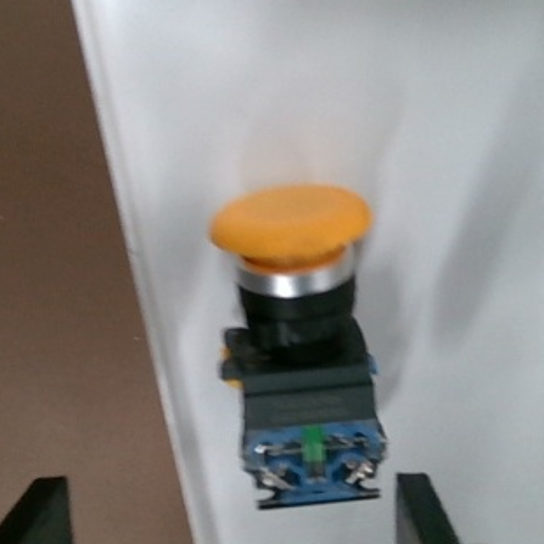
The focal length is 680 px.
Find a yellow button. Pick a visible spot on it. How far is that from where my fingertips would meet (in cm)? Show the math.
Where the fingertips would meet: pixel (232, 497), depth ≈ 16.4 cm
Yellow button: pixel (294, 226), depth ≈ 16.0 cm
Ahead = object depth - fingertip depth = 16.0 - 16.4 = -0.4 cm
Right of the fingertips ≈ 1.5 cm
Down from the fingertips ≈ -6.6 cm
Distance = √(ahead² + right² + down²) = √((-0.4)² + 1.5² + (-6.6)²) = 6.8 cm
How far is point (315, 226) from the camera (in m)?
0.161
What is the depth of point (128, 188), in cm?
19.1
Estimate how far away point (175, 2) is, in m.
0.175
